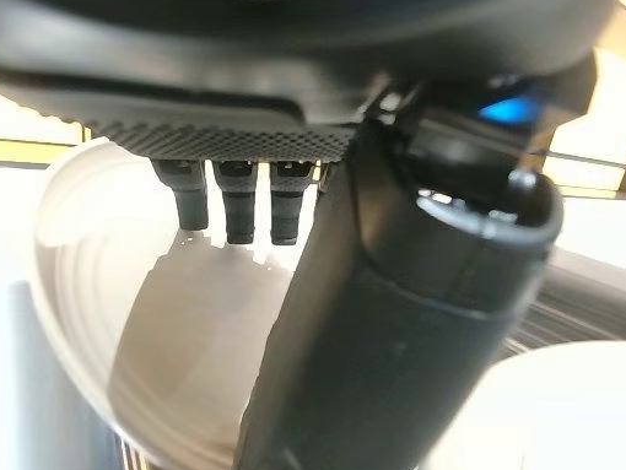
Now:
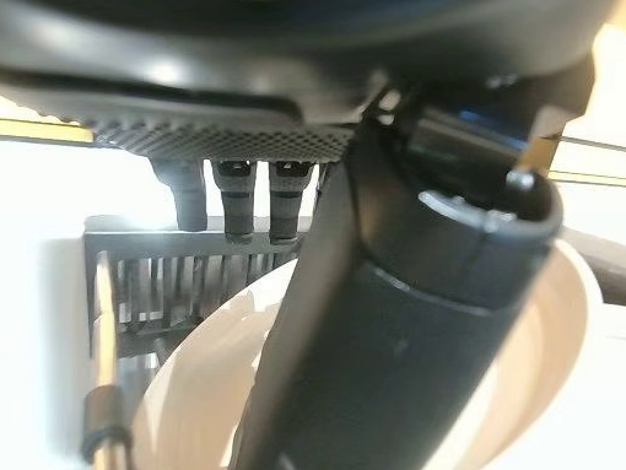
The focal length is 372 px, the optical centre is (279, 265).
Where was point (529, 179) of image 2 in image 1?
on the gripper
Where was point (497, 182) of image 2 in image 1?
on the gripper
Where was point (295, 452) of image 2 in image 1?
on the gripper
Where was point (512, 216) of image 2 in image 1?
on the gripper
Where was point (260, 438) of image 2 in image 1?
on the gripper
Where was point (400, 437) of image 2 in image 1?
on the gripper
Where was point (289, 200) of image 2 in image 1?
on the gripper
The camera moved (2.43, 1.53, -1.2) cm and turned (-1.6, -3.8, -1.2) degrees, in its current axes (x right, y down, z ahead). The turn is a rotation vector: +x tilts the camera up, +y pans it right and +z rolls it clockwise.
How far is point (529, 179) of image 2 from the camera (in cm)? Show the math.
Same point in image 1: it moves with the camera, so can't triangulate
Depth ≈ 5.2 cm
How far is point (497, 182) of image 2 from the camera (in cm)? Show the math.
Same point in image 1: it moves with the camera, so can't triangulate
Depth ≈ 5.1 cm
